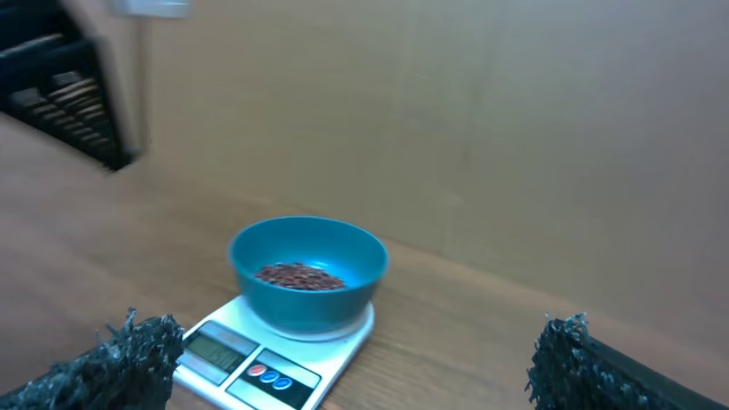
Of the point at (314, 280) and the point at (360, 147), the one sitting further away is the point at (360, 147).
The depth of the point at (246, 254) is 420 mm.
The point at (409, 56) has a depth from the camera of 616 mm.
The distance from the camera to the point at (163, 229) is 616 mm.
The depth of the point at (268, 74) is 752 mm.
